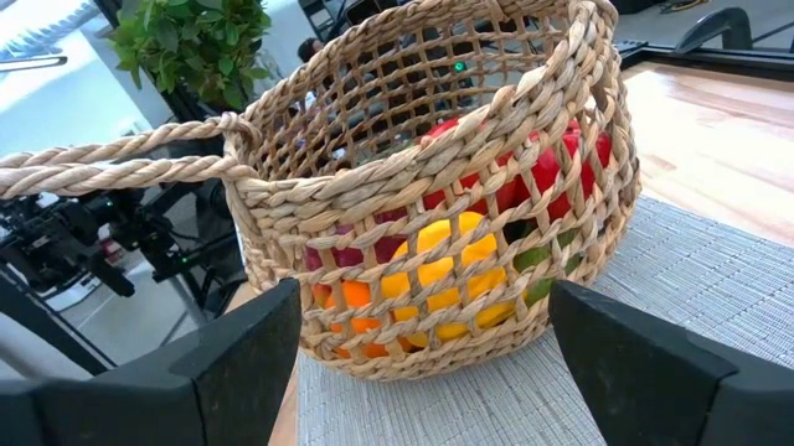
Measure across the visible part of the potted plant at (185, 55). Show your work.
Real size ≈ 18.7 cm
Opposite edges: (118, 55), (254, 55)
Size in pixels = 254 - 118 = 136 px
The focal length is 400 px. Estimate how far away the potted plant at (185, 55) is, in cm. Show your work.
Depth = focal length · real size / size in pixels = 400 · 18.7 / 136 = 55.0 cm
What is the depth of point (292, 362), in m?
0.095
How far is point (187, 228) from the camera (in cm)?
87.8
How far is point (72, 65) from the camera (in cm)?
455.3
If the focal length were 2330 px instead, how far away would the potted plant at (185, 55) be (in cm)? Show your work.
Depth = focal length · real size / size in pixels = 2330 · 18.7 / 136 = 320.4 cm
